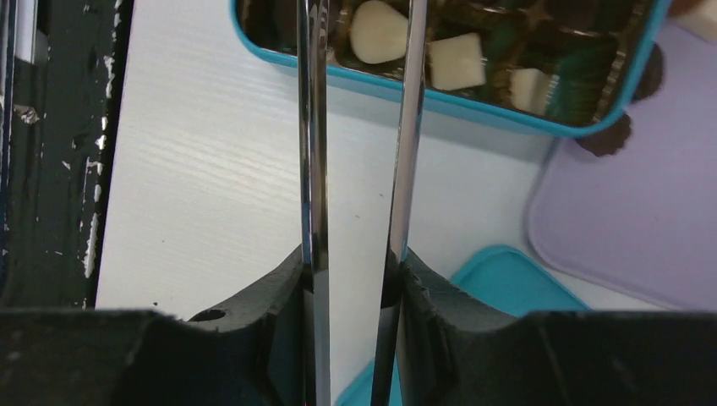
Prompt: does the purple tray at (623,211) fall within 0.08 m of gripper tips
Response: no

